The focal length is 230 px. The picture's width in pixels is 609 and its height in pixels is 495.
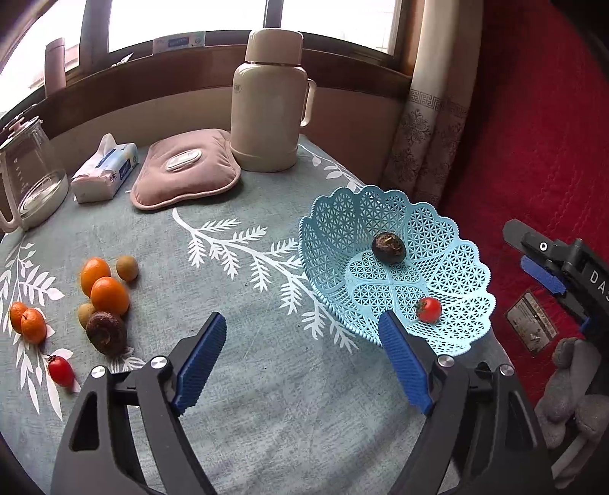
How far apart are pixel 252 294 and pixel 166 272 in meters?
0.097

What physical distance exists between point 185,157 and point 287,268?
0.236 m

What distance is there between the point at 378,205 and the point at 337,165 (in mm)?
179

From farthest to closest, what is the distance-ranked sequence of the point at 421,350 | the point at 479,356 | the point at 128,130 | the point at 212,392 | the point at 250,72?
the point at 128,130, the point at 250,72, the point at 479,356, the point at 212,392, the point at 421,350

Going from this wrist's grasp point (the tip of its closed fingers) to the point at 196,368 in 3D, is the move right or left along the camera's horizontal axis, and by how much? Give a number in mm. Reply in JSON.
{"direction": "left", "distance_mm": 41}

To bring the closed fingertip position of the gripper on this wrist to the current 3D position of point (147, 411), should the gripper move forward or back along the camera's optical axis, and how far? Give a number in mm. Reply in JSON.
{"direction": "back", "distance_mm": 85}

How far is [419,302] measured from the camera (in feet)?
0.694

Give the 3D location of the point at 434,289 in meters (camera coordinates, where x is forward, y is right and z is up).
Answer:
(0.243, 0.157, -0.045)

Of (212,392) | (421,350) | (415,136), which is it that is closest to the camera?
(421,350)

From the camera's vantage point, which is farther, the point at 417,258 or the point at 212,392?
the point at 417,258

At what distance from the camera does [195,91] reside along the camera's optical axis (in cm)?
42.1

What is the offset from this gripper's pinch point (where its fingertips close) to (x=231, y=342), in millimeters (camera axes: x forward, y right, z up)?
(50, -59, -42)

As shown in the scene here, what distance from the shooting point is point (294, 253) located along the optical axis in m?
0.260

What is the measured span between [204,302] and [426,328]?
22.0cm

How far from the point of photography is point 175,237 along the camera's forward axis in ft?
0.810

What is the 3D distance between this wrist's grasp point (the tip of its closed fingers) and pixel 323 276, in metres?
0.090

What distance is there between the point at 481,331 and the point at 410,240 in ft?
0.506

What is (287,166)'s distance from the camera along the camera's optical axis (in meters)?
0.391

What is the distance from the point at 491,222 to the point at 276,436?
0.999 metres

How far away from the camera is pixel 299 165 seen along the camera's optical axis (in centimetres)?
40.5

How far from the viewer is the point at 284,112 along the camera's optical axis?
1.046ft

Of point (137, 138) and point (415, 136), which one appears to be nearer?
point (137, 138)

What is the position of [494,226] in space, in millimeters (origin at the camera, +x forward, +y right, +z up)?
(701, 769, 101)

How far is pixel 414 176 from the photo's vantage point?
80.7cm

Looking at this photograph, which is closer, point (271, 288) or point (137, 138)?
point (271, 288)

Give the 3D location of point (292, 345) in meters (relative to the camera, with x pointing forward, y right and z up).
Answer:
(0.187, -0.008, -0.079)

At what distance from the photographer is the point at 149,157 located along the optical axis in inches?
13.46
